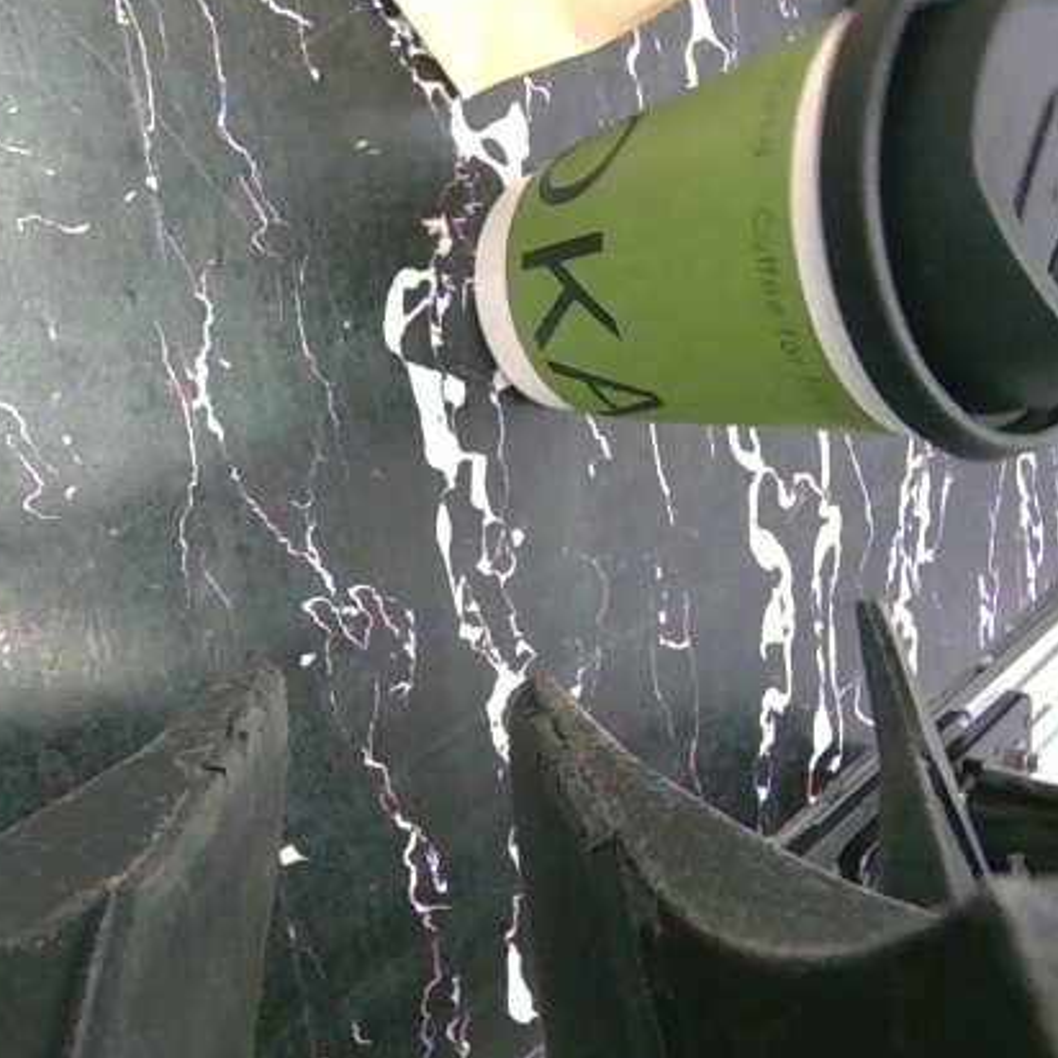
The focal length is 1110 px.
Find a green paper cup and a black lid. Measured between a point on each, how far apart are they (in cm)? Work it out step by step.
Green paper cup: at (851, 245), depth ≈ 18.0 cm
Black lid: at (995, 201), depth ≈ 17.0 cm
Gap in the image plane ≈ 1.9 cm
Depth gap = 18.0 - 17.0 = 1.0 cm
Total distance = √(gap in the image plane² + depth gap²) = √(1.9² + 1.0²) = 2.1 cm
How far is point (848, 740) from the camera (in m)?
0.437
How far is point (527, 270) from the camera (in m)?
0.250
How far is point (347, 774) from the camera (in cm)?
25.2
